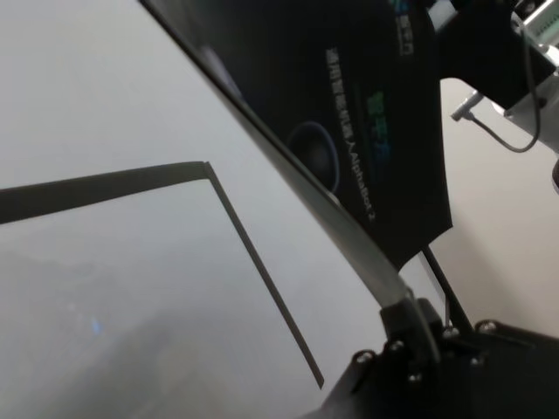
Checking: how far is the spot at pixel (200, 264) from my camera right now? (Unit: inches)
14 in.
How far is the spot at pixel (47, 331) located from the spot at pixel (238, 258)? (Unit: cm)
Somewhere around 19 cm.
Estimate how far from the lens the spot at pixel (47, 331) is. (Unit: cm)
It's 22 cm away.
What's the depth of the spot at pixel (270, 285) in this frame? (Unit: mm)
Approximately 433 mm.
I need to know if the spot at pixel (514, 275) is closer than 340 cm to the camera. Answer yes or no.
Yes
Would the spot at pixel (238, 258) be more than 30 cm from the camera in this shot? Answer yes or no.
Yes
